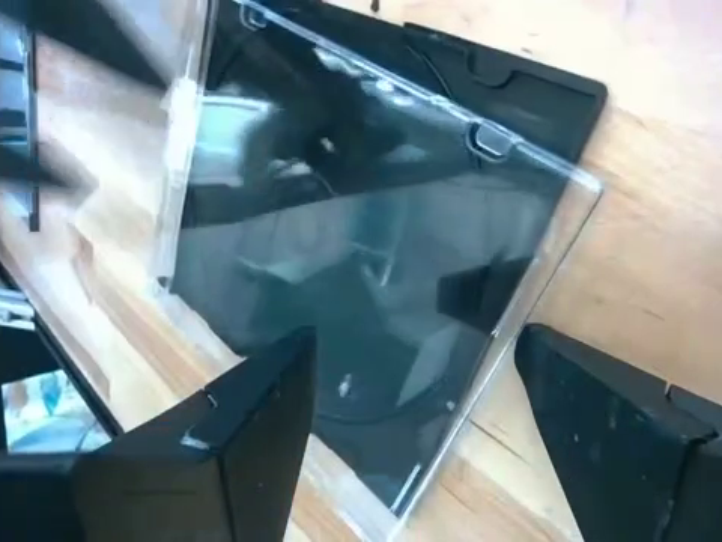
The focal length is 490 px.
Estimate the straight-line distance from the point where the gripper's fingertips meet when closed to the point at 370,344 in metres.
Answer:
0.032

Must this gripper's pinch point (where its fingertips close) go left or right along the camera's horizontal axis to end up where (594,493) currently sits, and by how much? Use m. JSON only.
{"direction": "right", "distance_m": 0.022}

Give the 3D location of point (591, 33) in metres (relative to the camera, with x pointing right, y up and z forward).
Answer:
(0.042, 0.043, 0.087)

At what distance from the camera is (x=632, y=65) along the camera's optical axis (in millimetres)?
83

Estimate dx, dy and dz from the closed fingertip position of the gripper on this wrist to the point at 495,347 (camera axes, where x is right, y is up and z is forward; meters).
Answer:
(0.014, 0.001, 0.003)

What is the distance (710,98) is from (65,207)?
0.949ft

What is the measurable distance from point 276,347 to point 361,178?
55mm

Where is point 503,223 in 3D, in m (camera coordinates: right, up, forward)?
(0.031, 0.010, 0.105)

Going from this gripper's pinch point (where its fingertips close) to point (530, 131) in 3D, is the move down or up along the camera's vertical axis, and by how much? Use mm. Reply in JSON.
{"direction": "up", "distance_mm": 47}

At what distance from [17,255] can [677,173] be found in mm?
388

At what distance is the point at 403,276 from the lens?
12.5 centimetres

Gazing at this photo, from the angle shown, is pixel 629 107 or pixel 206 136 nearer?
pixel 629 107

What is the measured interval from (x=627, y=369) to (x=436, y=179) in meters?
0.058

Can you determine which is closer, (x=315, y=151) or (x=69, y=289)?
(x=315, y=151)

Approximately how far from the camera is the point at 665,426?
6.2 centimetres

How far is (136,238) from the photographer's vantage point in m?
0.221

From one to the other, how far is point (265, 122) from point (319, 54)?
0.096 ft

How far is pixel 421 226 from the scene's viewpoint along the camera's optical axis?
0.119m

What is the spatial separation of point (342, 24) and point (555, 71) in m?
0.059

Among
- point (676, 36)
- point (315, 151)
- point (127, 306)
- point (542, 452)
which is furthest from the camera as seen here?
point (127, 306)

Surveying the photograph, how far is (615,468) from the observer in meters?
0.072

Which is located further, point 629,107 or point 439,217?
point 439,217

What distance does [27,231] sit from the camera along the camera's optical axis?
320 mm

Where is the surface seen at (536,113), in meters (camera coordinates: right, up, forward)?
(0.035, 0.031, 0.096)

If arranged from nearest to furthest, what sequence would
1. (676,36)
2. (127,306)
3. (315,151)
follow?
(676,36) < (315,151) < (127,306)

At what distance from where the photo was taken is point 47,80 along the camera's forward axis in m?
0.257

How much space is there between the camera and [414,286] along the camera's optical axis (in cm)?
12.4
